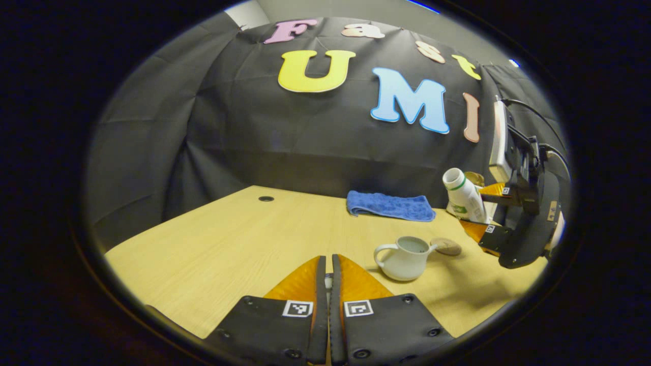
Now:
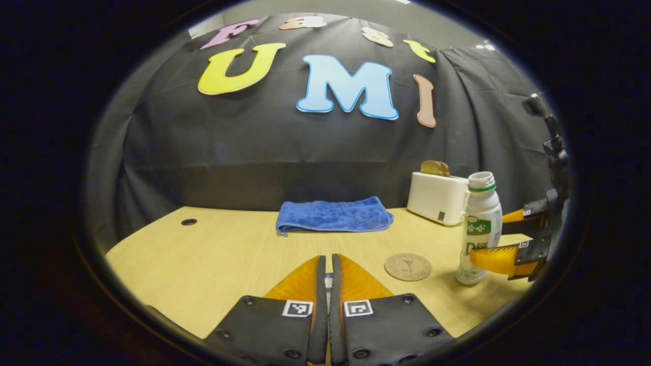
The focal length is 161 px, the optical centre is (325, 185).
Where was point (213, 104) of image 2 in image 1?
[295, 100]
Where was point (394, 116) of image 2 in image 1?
[446, 130]
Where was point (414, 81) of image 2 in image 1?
[463, 99]
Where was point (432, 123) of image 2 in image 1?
[476, 138]
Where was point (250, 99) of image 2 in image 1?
[329, 101]
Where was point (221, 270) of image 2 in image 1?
[311, 235]
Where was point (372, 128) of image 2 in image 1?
[428, 139]
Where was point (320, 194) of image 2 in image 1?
[380, 188]
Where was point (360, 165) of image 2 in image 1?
[415, 168]
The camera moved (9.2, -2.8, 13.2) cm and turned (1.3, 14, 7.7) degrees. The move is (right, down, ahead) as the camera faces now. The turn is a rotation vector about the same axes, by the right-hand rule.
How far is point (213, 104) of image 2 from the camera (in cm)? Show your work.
Same point in image 1: (295, 100)
Lens distortion: too large to triangulate
Depth ~ 41.7 cm
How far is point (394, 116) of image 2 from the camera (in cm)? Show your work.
Same point in image 1: (446, 130)
Lens distortion: too large to triangulate
Depth ~ 54.5 cm
